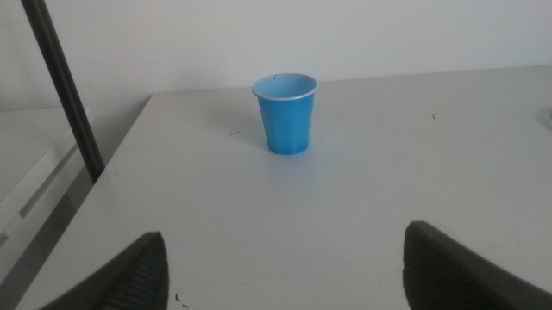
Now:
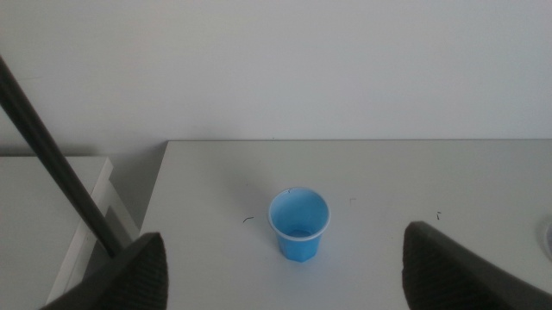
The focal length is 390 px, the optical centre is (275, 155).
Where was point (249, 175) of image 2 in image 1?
[235, 108]
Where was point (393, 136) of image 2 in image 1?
[379, 73]
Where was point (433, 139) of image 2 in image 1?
[419, 74]
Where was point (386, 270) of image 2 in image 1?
[384, 153]
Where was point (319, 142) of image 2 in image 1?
hidden
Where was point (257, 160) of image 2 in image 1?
[243, 99]
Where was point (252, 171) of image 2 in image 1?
[238, 105]
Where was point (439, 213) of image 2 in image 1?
[434, 115]
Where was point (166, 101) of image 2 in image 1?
[151, 43]
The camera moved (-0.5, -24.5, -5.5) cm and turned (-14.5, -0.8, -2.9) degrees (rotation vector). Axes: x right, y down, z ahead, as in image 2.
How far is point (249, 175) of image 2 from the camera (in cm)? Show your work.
Same point in image 1: (235, 108)
Lens distortion: small
Corrected for the turn = (235, 108) rotated by (14.5, 0.8, 2.9) degrees = (243, 1)
Parallax in y = 1 - 175 = -174 px
Pixels from centre = 1 - 155 = -154 px
Depth = (focal length * move down - pixels from centre * move ahead) / parallax = (390 * (-24.5) - (-154) * (-5.5)) / (-174) = (-9555 - 847) / (-174) = -10402 / (-174) = 59.8 cm
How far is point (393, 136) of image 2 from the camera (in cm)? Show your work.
Same point in image 1: (379, 73)
Lens distortion: small
Corrected for the turn = (379, 73) rotated by (14.5, 0.8, 2.9) degrees = (402, -33)
Parallax in y = -33 - 136 = -169 px
Pixels from centre = -33 - 155 = -188 px
Depth = (focal length * move down - pixels from centre * move ahead) / parallax = (390 * (-24.5) - (-188) * (-5.5)) / (-169) = (-9555 - 1034) / (-169) = -10589 / (-169) = 62.7 cm
